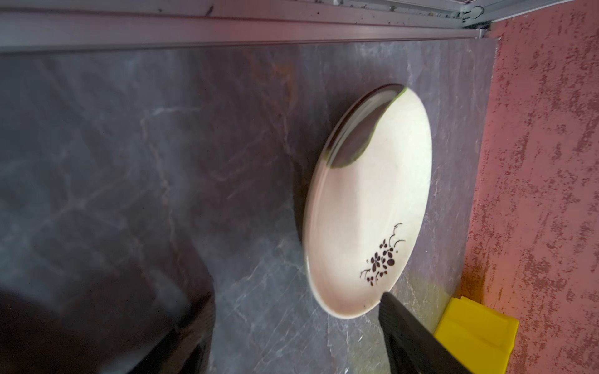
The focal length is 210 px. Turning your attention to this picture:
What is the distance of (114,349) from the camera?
7.7 cm

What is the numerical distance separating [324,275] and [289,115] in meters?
0.093

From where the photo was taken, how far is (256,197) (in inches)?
4.06

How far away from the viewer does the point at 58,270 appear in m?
0.064

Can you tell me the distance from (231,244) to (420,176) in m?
0.171

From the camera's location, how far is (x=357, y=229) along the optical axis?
0.524 ft

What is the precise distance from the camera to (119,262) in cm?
7.3

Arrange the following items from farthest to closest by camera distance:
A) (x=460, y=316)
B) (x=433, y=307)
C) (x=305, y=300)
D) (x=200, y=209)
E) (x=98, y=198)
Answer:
(x=460, y=316)
(x=433, y=307)
(x=305, y=300)
(x=200, y=209)
(x=98, y=198)

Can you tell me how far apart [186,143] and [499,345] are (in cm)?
53.7

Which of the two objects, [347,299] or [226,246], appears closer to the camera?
[226,246]

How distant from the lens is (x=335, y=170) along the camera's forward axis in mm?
129

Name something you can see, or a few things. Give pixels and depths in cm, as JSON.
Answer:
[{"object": "dark flower sprig", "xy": [376, 262], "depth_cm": 18.2}]

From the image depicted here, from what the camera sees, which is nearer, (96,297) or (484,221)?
(96,297)

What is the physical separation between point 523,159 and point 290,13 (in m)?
0.481

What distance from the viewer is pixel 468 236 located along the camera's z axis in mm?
476

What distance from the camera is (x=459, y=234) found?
387 millimetres

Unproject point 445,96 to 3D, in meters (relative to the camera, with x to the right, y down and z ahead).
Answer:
(0.164, -0.093, 0.232)

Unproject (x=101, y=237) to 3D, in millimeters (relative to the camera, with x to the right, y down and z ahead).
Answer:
(-64, 16, 69)
